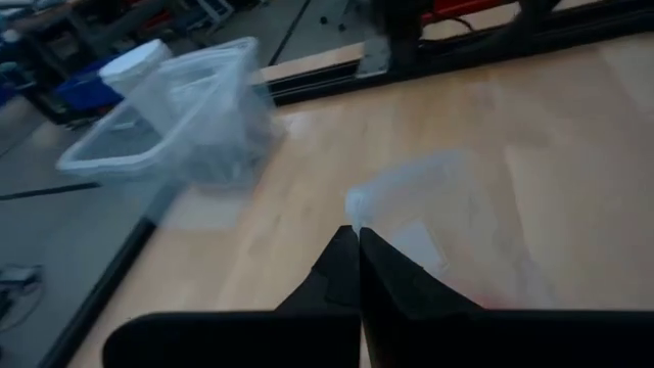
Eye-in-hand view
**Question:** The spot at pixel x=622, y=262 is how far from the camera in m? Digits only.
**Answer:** 0.25

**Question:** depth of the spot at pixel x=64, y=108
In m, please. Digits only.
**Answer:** 3.31

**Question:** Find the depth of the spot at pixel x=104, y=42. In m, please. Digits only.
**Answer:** 2.86

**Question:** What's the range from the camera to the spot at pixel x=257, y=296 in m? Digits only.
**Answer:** 0.34

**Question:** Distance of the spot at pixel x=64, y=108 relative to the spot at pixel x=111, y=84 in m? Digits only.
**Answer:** 1.70

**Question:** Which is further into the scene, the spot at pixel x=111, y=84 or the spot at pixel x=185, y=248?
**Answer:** spot at pixel x=111, y=84

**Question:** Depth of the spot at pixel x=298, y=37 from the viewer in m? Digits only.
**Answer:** 3.13

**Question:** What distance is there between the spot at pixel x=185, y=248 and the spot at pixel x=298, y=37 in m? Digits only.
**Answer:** 3.09

